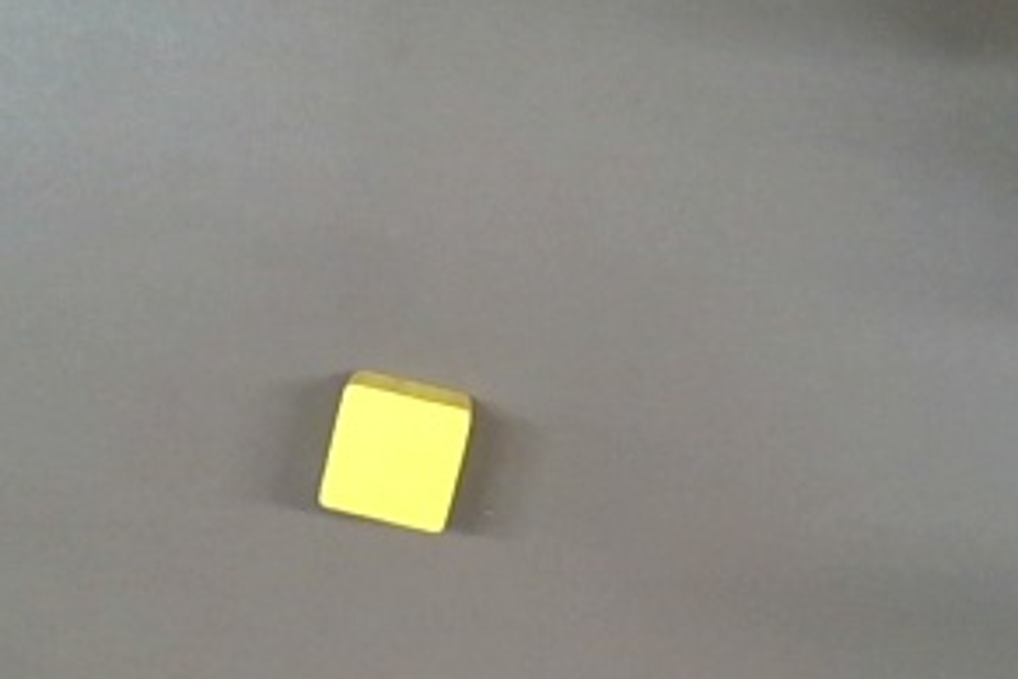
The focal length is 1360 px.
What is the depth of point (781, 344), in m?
0.551
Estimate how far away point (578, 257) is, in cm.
54.9
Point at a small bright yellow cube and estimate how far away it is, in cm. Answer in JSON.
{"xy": [400, 432], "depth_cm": 51.6}
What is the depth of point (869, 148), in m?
0.536
